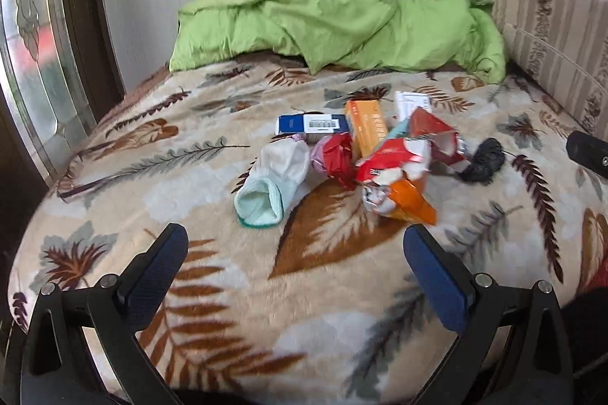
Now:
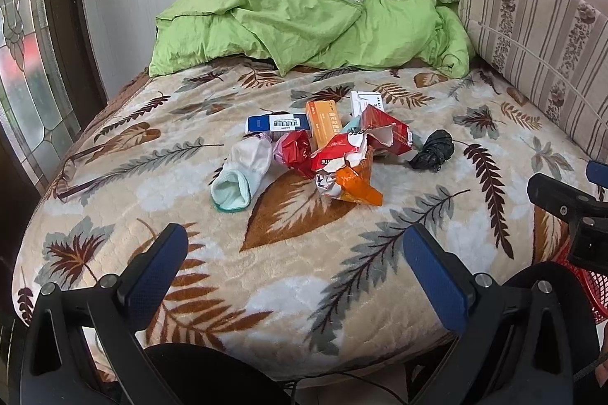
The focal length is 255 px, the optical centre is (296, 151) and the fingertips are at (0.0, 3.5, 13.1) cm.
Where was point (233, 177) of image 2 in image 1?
[263, 186]
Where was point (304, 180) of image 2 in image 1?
[345, 191]
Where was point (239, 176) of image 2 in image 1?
[270, 185]
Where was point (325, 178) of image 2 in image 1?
[375, 192]
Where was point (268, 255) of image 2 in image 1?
[303, 285]
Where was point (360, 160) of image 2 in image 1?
[420, 171]
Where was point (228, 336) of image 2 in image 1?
[249, 379]
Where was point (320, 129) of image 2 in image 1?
[364, 132]
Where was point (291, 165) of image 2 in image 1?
[333, 174]
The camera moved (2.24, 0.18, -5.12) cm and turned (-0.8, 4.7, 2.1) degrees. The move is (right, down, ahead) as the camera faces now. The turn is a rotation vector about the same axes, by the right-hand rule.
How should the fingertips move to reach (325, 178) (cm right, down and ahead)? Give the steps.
Match in image 1: (375, 192)
Lens distortion: too large to triangulate
Estimated depth ≈ 27.7 cm
Right of the camera = (x − centre x) × depth ÷ focal length = (325 − 296) × 27.7 ÷ 255 = 3.2 cm
Down from the camera = (y − centre y) × depth ÷ focal length = (178 − 151) × 27.7 ÷ 255 = 2.9 cm
Offset = (right, down, depth) − fingertips = (3.2, 2.9, 27.7) − (0.0, 3.5, 13.1) = (3.2, -0.6, 14.6) cm
Between the fingers? no
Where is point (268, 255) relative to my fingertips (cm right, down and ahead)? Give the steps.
Match in image 1: (303, 285)
Lens distortion: too large to triangulate
Estimated depth ≈ 23.8 cm
Right of the camera ≈ -2.8 cm
Down from the camera ≈ 10.4 cm
Offset = (right, down, depth) − fingertips = (-2.8, 10.4, 23.8) − (0.0, 3.5, 13.1) = (-2.8, 6.9, 10.7) cm
Between the fingers? no
